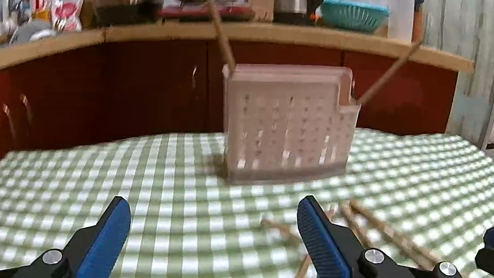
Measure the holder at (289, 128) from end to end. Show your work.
Real size ≈ 15.7 cm
Opposite edges: (291, 65), (291, 181)
Apparent size = 181 - 65 = 116 px
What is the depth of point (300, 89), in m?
0.309
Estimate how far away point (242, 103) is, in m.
0.317
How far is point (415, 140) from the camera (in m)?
0.475
